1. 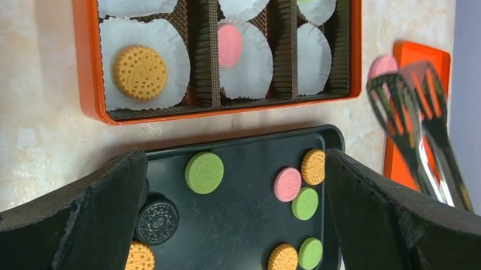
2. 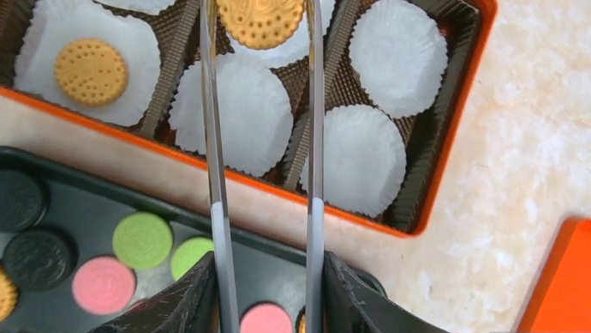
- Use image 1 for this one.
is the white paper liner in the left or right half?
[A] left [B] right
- [A] left
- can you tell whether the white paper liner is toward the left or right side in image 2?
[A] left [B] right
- [B] right
